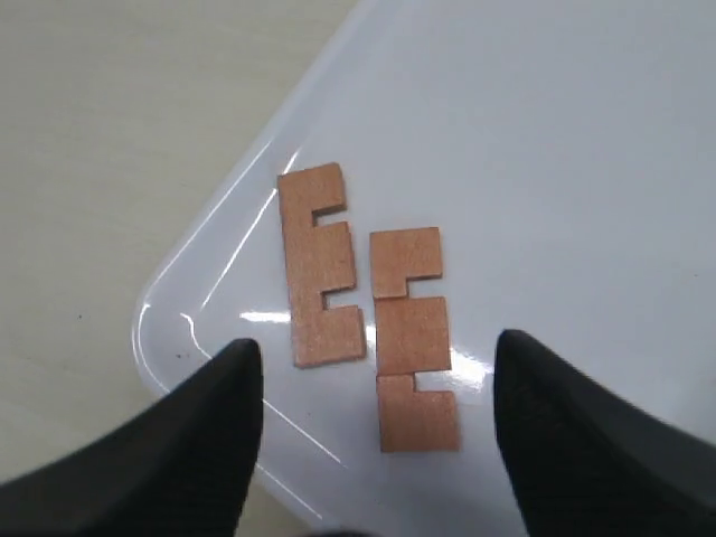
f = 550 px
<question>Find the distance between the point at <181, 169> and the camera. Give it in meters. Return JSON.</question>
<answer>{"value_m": 0.241}</answer>
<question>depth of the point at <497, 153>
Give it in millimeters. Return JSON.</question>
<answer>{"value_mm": 215}</answer>
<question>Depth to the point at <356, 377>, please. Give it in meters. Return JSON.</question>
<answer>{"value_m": 0.198}</answer>
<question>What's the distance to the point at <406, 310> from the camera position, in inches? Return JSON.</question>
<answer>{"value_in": 7.8}</answer>
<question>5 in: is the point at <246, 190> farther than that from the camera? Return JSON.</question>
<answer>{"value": true}</answer>
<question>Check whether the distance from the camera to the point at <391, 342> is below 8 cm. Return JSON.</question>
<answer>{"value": false}</answer>
